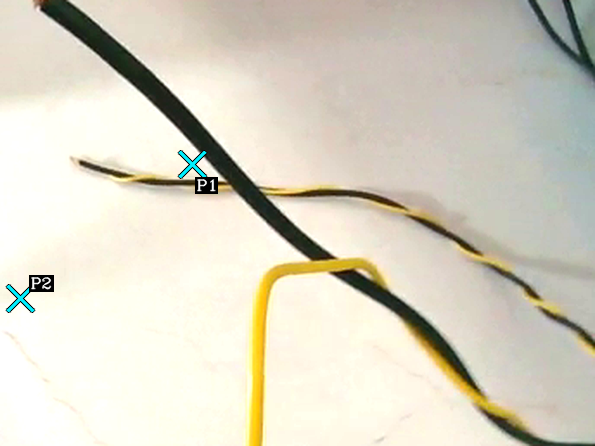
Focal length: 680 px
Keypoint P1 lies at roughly 0.364 meters from the camera.
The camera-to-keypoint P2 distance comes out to 0.349 meters.
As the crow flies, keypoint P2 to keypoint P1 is 0.117 meters.
